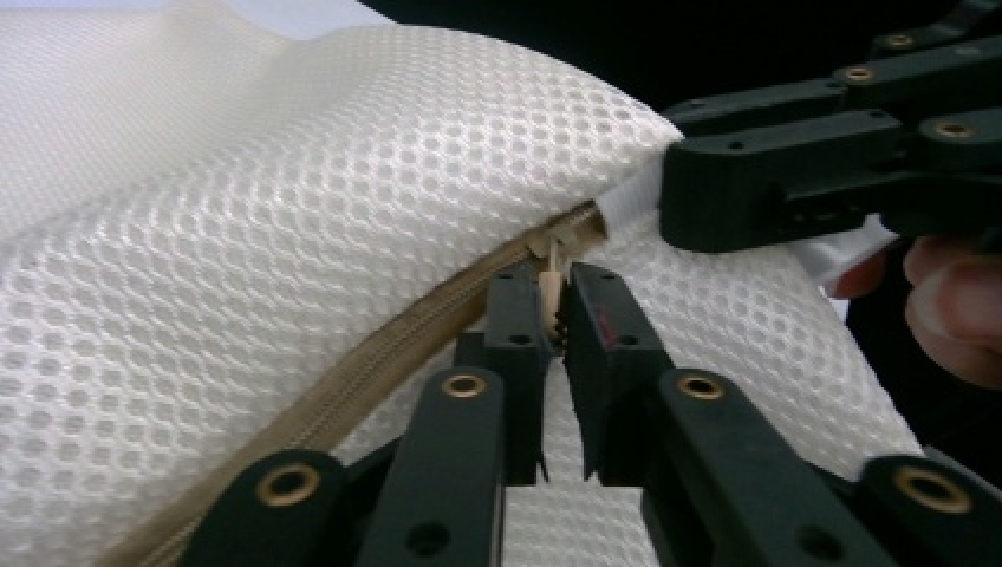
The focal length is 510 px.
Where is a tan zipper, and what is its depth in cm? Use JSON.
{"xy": [346, 395], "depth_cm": 9.8}
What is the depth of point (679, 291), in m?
0.12
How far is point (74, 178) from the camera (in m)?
0.19
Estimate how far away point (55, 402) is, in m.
0.09
